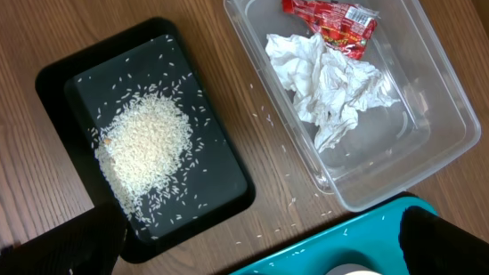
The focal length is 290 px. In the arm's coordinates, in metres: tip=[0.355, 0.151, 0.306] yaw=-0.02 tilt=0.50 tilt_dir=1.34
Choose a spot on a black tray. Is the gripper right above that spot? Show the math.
Black tray: pixel (218, 181)
Spot straight below the gripper: (236, 147)
Error right in the image ~ -0.025 m
Error up in the image ~ -0.047 m
Image right, in the arm's axes = (cos(yaw), sin(yaw)) = (cos(-0.02), sin(-0.02)) = (1.000, -0.020)
Image up, in the arm's axes = (-sin(yaw), cos(yaw)) = (0.020, 1.000)
Move = error right * image right + error up * image up = -0.025 * (1.000, -0.020) + (-0.047) * (0.020, 1.000) = (-0.026, -0.046) m
New position = tip + move = (0.355, 0.151) + (-0.026, -0.046) = (0.329, 0.105) m
Distance to move = sqrt((-0.026)**2 + (-0.046)**2) = 0.053 m
Lined up (within 0.02 m)? 0.053 >= 0.02, so no
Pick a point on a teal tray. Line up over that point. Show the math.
Teal tray: pixel (361, 242)
Spot straight below the gripper: (236, 147)
Error right in the image ~ 0.181 m
Error up in the image ~ -0.136 m
Image right, in the arm's axes = (cos(yaw), sin(yaw)) = (cos(-0.02), sin(-0.02)) = (1.000, -0.020)
Image up, in the arm's axes = (-sin(yaw), cos(yaw)) = (0.020, 1.000)
Move = error right * image right + error up * image up = 0.181 * (1.000, -0.020) + (-0.136) * (0.020, 1.000) = (0.178, -0.140) m
New position = tip + move = (0.355, 0.151) + (0.178, -0.140) = (0.533, 0.011) m
Distance to move = sqrt(0.178**2 + (-0.140)**2) = 0.226 m
Lined up before the move (within 0.02 m)? 0.226 >= 0.02, so no
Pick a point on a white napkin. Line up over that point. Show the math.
White napkin: pixel (335, 82)
Spot straight below the gripper: (236, 147)
Error right in the image ~ 0.127 m
Error up in the image ~ 0.089 m
Image right, in the arm's axes = (cos(yaw), sin(yaw)) = (cos(-0.02), sin(-0.02)) = (1.000, -0.020)
Image up, in the arm's axes = (-sin(yaw), cos(yaw)) = (0.020, 1.000)
Move = error right * image right + error up * image up = 0.127 * (1.000, -0.020) + 0.089 * (0.020, 1.000) = (0.129, 0.086) m
New position = tip + move = (0.355, 0.151) + (0.129, 0.086) = (0.484, 0.237) m
Distance to move = sqrt(0.129**2 + 0.086**2) = 0.155 m
Lined up before the move (within 0.02 m)? 0.155 >= 0.02, so no
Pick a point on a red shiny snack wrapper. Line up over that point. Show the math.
Red shiny snack wrapper: pixel (345, 22)
Spot straight below the gripper: (236, 147)
Error right in the image ~ 0.142 m
Error up in the image ~ 0.170 m
Image right, in the arm's axes = (cos(yaw), sin(yaw)) = (cos(-0.02), sin(-0.02)) = (1.000, -0.020)
Image up, in the arm's axes = (-sin(yaw), cos(yaw)) = (0.020, 1.000)
Move = error right * image right + error up * image up = 0.142 * (1.000, -0.020) + 0.170 * (0.020, 1.000) = (0.145, 0.167) m
New position = tip + move = (0.355, 0.151) + (0.145, 0.167) = (0.500, 0.318) m
Distance to move = sqrt(0.145**2 + 0.167**2) = 0.221 m
Lined up before the move (within 0.02 m)? 0.221 >= 0.02, so no
